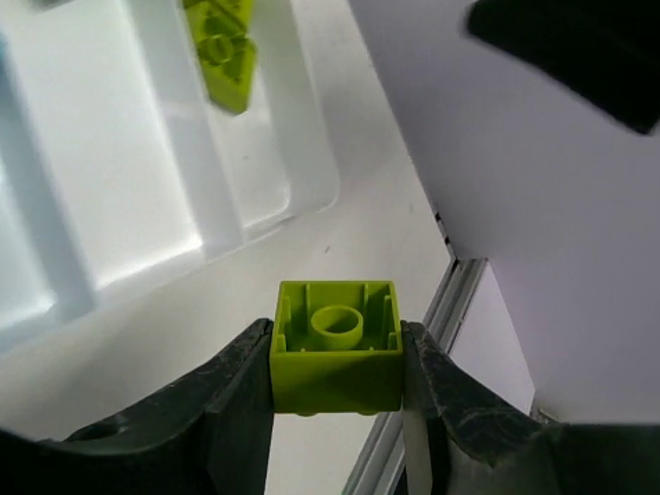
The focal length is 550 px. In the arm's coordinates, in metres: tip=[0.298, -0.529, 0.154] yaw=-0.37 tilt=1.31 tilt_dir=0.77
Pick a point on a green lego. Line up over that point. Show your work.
Green lego: at (336, 351)
Going straight down, the gripper lands at: (339, 333)
Offset right in the picture ≈ -0.012 m
Offset up in the picture ≈ -0.006 m
Picture right, in the arm's axes = (cos(yaw), sin(yaw)) = (cos(-0.37), sin(-0.37)) = (0.932, -0.362)
Picture up, in the arm's axes = (-sin(yaw), cos(yaw)) = (0.362, 0.932)
Move = offset right * picture right + offset up * picture up = -0.012 * (0.932, -0.362) + (-0.006) * (0.362, 0.932) = (-0.013, -0.001) m
Target = tip + move = (0.298, -0.529) + (-0.013, -0.001) = (0.285, -0.530) m
Distance to move = sqrt((-0.013)^2 + (-0.001)^2) = 0.013 m
Lined up already (within 0.02 m)? 0.013 < 0.02, so yes
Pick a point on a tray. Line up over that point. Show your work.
Tray: at (89, 177)
Going straight down, the gripper lands at: (339, 333)
Offset right in the picture ≈ -0.002 m
Offset up in the picture ≈ 0.071 m
Picture right, in the arm's axes = (cos(yaw), sin(yaw)) = (cos(-0.37), sin(-0.37)) = (0.932, -0.362)
Picture up, in the arm's axes = (-sin(yaw), cos(yaw)) = (0.362, 0.932)
Move = offset right * picture right + offset up * picture up = -0.002 * (0.932, -0.362) + 0.071 * (0.362, 0.932) = (0.024, 0.067) m
Target = tip + move = (0.298, -0.529) + (0.024, 0.067) = (0.322, -0.462) m
Distance to move = sqrt(0.024^2 + 0.067^2) = 0.071 m
Lined up already (within 0.02 m)? 0.071 >= 0.02, so no
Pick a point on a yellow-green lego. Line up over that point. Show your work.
Yellow-green lego: at (225, 52)
Going straight down, the gripper lands at: (339, 333)
Offset right in the picture ≈ 0.048 m (as if seen from straight overhead; perspective puts the point's pixel left of the landing spot)
Offset up in the picture ≈ 0.147 m
Picture right, in the arm's axes = (cos(yaw), sin(yaw)) = (cos(-0.37), sin(-0.37)) = (0.932, -0.362)
Picture up, in the arm's axes = (-sin(yaw), cos(yaw)) = (0.362, 0.932)
Move = offset right * picture right + offset up * picture up = 0.048 * (0.932, -0.362) + 0.147 * (0.362, 0.932) = (0.098, 0.120) m
Target = tip + move = (0.298, -0.529) + (0.098, 0.120) = (0.396, -0.409) m
Distance to move = sqrt(0.098^2 + 0.120^2) = 0.155 m
Lined up already (within 0.02 m)? 0.155 >= 0.02, so no
